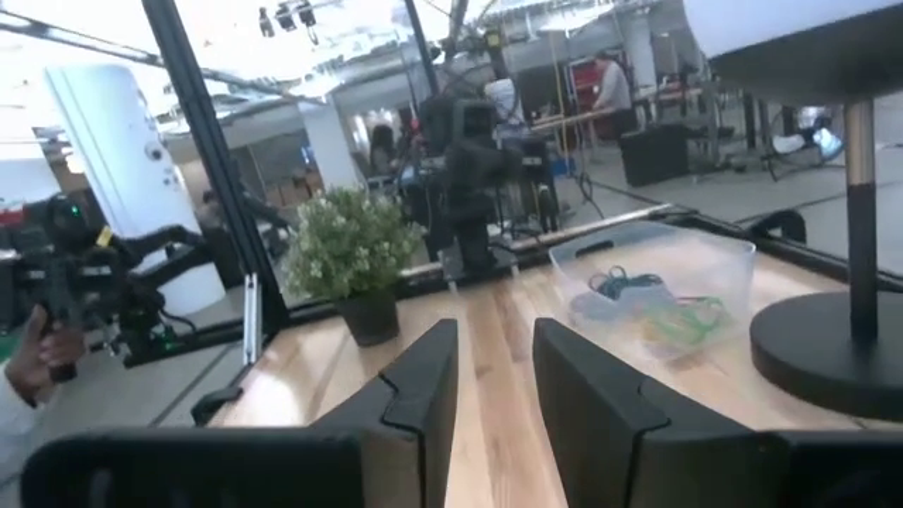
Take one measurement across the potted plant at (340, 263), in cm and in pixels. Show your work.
Actual size ≈ 13.4 cm
Edges: (290, 252), (399, 277)
Size in the image = sqrt((399 - 290)^2 + (277 - 252)^2) = 112 px
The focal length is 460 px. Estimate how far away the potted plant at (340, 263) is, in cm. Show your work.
Distance from the camera = focal length * actual size / size in the image = 460 * 13.4 / 112 = 55.0 cm
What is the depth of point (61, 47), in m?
3.623
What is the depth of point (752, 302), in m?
0.490
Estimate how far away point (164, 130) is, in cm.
409.2
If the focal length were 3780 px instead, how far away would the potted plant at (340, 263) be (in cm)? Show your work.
Distance from the camera = focal length * actual size / size in the image = 3780 * 13.4 / 112 = 452.2 cm
